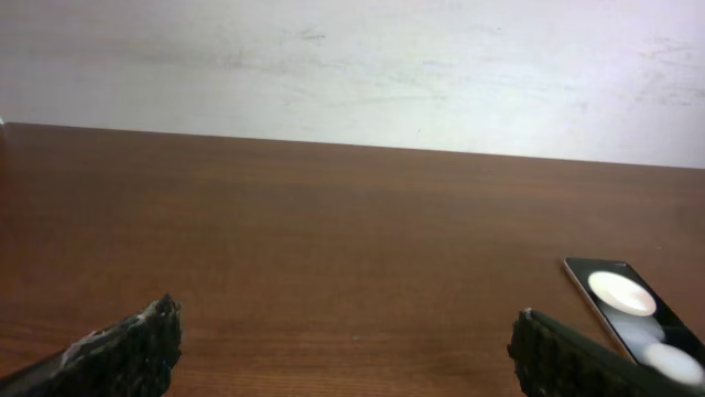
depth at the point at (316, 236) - 40.1 cm.
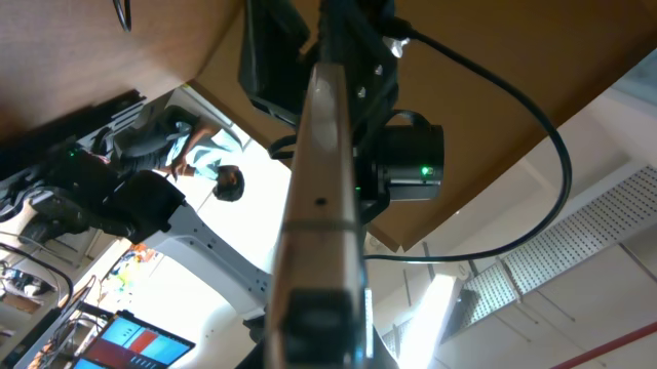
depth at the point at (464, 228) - 272.2 cm.
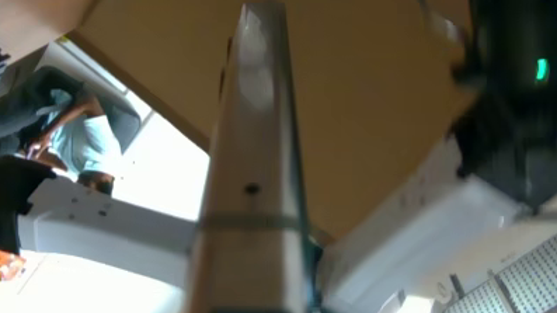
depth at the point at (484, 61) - 28.0 cm.
